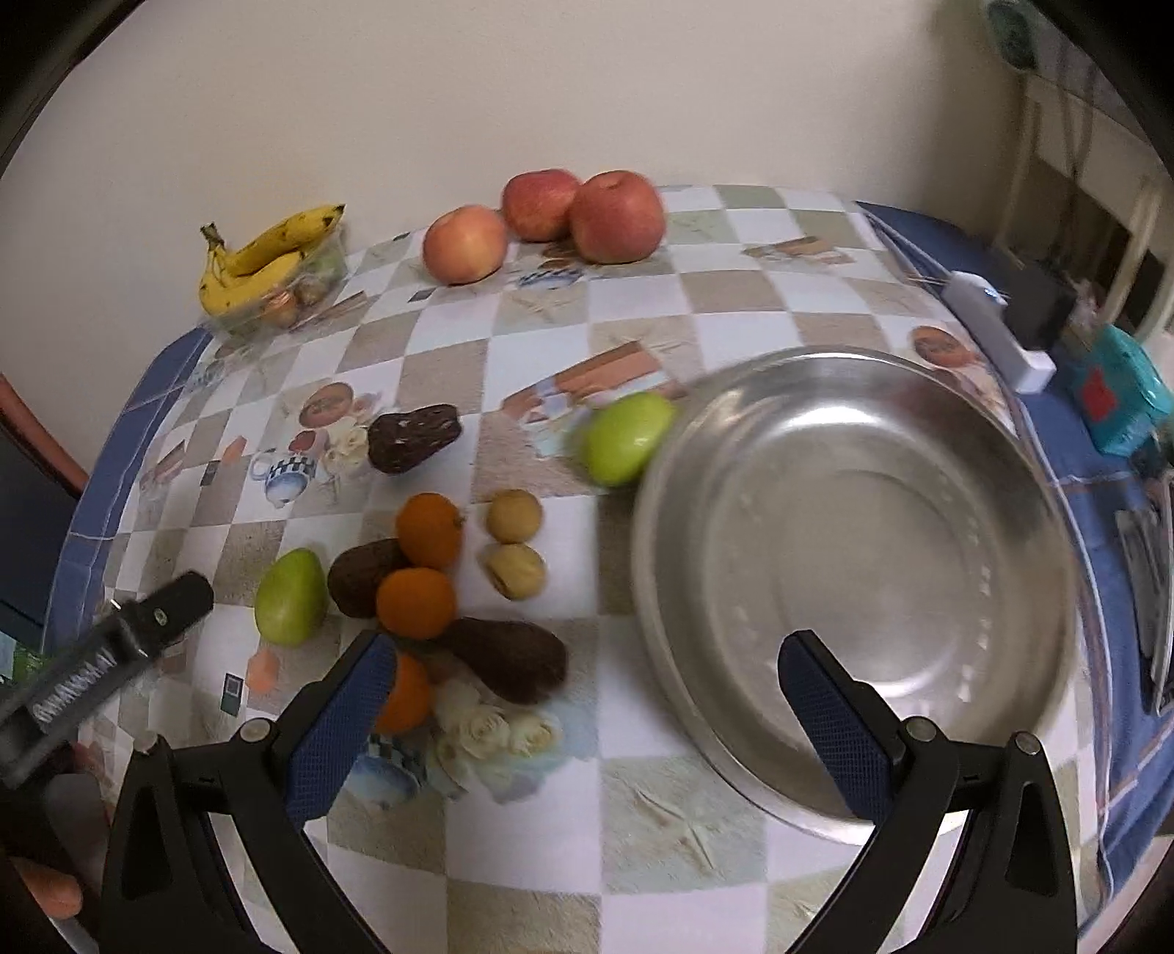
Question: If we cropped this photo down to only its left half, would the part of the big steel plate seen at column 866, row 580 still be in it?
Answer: no

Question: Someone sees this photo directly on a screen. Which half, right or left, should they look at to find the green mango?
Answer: left

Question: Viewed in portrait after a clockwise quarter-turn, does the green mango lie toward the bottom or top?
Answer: top

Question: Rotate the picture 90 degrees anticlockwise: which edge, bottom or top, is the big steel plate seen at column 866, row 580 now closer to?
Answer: top

